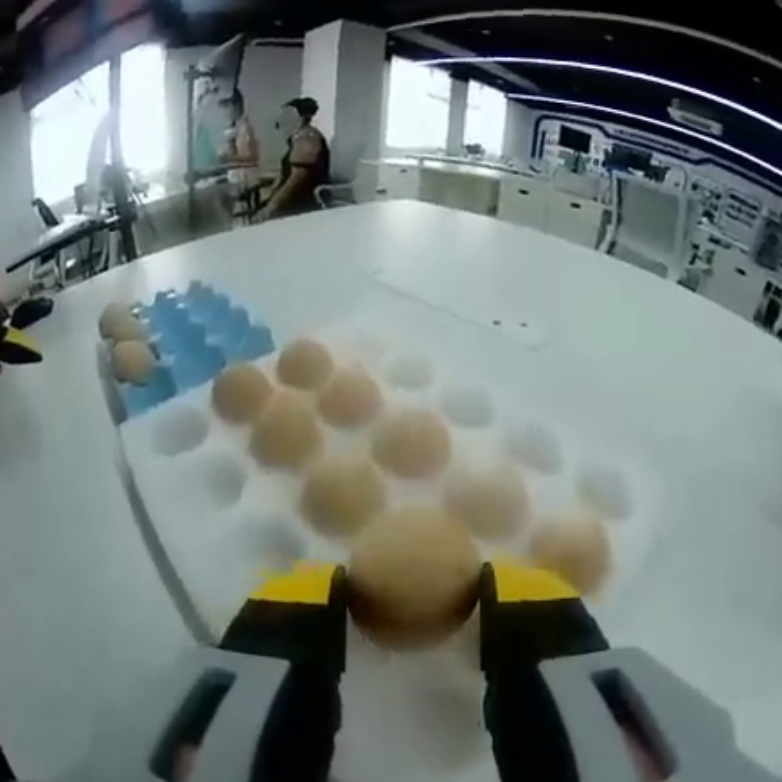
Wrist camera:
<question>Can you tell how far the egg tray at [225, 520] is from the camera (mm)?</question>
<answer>approximately 168mm</answer>
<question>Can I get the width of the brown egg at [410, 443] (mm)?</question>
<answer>approximately 43mm</answer>
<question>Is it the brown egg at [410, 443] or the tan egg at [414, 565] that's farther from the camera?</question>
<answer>the brown egg</answer>
